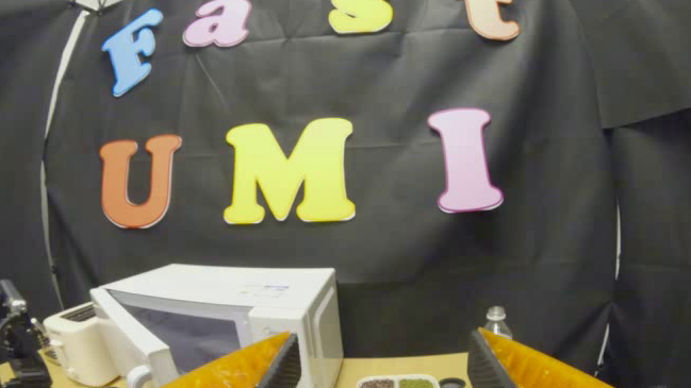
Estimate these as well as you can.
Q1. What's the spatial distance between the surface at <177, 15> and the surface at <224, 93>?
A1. Just about 42.0 centimetres.

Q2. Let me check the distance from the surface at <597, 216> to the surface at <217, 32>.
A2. About 122.0 centimetres apart.

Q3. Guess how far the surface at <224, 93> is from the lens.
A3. It's 87.3 centimetres away.

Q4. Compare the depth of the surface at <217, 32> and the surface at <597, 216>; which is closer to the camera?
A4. The surface at <597, 216> is closer.

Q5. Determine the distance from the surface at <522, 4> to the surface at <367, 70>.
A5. Approximately 53.4 centimetres.

